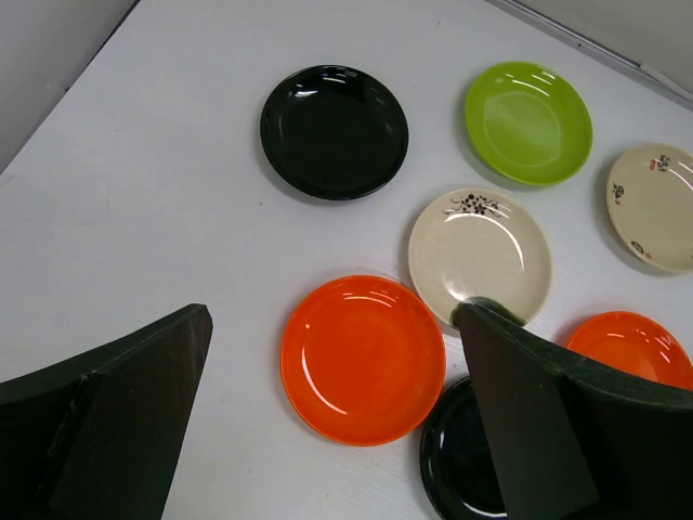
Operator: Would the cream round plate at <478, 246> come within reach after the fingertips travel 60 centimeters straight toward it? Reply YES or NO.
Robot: YES
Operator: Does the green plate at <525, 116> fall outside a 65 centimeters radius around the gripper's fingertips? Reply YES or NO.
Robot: NO
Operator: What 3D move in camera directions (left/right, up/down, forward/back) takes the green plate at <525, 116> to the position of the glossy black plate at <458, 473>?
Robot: 10.3 centimeters left, then 35.6 centimeters down, then 10.3 centimeters back
